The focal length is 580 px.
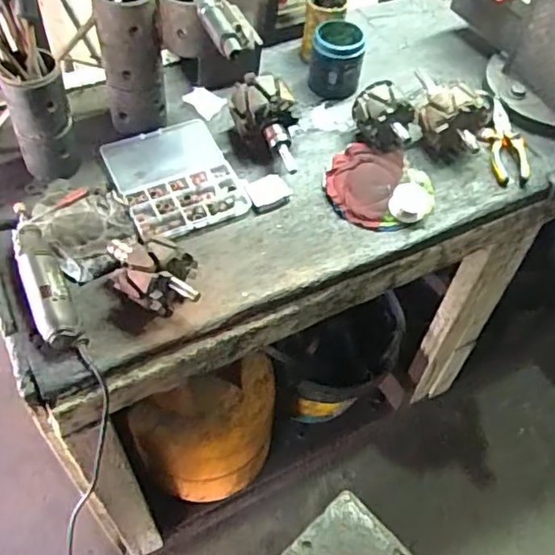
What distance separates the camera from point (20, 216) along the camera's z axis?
845 millimetres

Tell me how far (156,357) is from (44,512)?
98.7cm

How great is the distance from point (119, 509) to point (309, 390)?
460 mm

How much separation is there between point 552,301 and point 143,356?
1462mm

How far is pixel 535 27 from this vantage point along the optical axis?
102.2 centimetres

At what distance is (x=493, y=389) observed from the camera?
69.30 inches

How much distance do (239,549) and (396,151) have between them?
103.2 cm

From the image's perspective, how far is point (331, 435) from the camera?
1.542 metres

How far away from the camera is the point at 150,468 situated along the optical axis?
1.156 m

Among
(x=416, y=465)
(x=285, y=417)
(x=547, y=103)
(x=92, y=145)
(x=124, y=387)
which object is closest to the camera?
(x=124, y=387)

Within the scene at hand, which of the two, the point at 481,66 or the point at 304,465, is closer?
the point at 481,66

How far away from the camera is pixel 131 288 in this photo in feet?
2.448

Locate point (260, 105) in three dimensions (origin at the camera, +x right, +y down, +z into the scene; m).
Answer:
(-0.026, -0.266, 0.902)

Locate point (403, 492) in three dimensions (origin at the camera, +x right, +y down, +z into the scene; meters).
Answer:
(0.339, 0.578, 1.570)

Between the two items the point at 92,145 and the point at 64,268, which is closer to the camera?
the point at 64,268

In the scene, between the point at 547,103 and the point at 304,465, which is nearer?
the point at 547,103

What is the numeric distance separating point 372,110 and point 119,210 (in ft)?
1.427

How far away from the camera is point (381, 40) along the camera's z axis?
1.214 meters

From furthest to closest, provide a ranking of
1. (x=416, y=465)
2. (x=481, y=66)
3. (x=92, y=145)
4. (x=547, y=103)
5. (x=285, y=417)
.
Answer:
(x=416, y=465)
(x=285, y=417)
(x=481, y=66)
(x=547, y=103)
(x=92, y=145)

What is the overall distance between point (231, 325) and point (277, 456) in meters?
0.775

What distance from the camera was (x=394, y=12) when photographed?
128.9cm

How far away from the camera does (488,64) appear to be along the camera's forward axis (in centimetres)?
117.2

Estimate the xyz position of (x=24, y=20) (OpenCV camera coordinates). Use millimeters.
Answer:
(-328, -333, 758)
